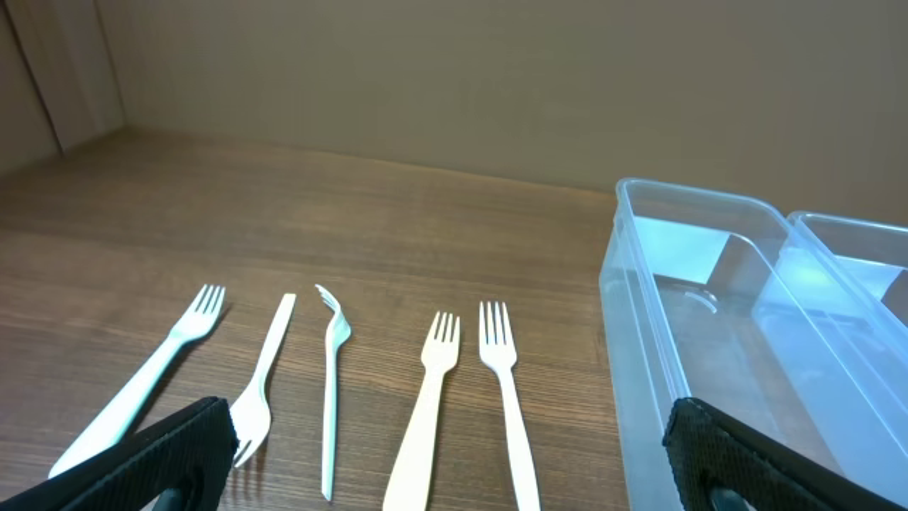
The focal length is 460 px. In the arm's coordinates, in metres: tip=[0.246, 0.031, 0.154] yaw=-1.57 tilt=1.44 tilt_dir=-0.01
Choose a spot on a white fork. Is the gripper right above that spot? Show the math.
White fork: pixel (412, 474)
Going straight down, the gripper lands: below the image
Gap right in the image ≈ -0.007 m
Gap up in the image ≈ 0.086 m
Image right, in the arm's axes = (cos(yaw), sin(yaw)) = (cos(-1.57), sin(-1.57)) = (0.001, -1.000)
Image up, in the arm's axes = (-sin(yaw), cos(yaw)) = (1.000, 0.001)
Move = gap right · image right + gap up · image up = -0.007 · (0.001, -1.000) + 0.086 · (1.000, 0.001) = (0.086, 0.007) m
Goal = tip + move = (0.246, 0.031) + (0.086, 0.007) = (0.332, 0.038) m
Length of the move = √(0.086² + 0.007²) = 0.086 m
Lined up (within 0.02 m)? 0.086 ≥ 0.02, so no
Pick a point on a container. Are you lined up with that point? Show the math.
Container: pixel (745, 331)
Going straight down, the gripper lands: below the image
Gap right in the image ≈ 0.268 m
Gap up in the image ≈ 0.235 m
Image right, in the arm's axes = (cos(yaw), sin(yaw)) = (cos(-1.57), sin(-1.57)) = (0.001, -1.000)
Image up, in the arm's axes = (-sin(yaw), cos(yaw)) = (1.000, 0.001)
Move = gap right · image right + gap up · image up = 0.268 · (0.001, -1.000) + 0.235 · (1.000, 0.001) = (0.235, -0.268) m
Goal = tip + move = (0.246, 0.031) + (0.235, -0.268) = (0.481, -0.237) m
Length of the move = √(0.235² + (-0.268)²) = 0.356 m
Lined up (within 0.02 m)? 0.356 ≥ 0.02, so no
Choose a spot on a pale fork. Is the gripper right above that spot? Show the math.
Pale fork: pixel (108, 426)
Going straight down, the gripper lands: below the image
Gap right in the image ≈ -0.181 m
Gap up in the image ≈ 0.100 m
Image right, in the arm's axes = (cos(yaw), sin(yaw)) = (cos(-1.57), sin(-1.57)) = (0.001, -1.000)
Image up, in the arm's axes = (-sin(yaw), cos(yaw)) = (1.000, 0.001)
Move = gap right · image right + gap up · image up = -0.181 · (0.001, -1.000) + 0.100 · (1.000, 0.001) = (0.100, 0.181) m
Goal = tip + move = (0.246, 0.031) + (0.100, 0.181) = (0.346, 0.212) m
Length of the move = √(0.100² + 0.181²) = 0.207 m
Lined up (within 0.02 m)? 0.207 ≥ 0.02, so no
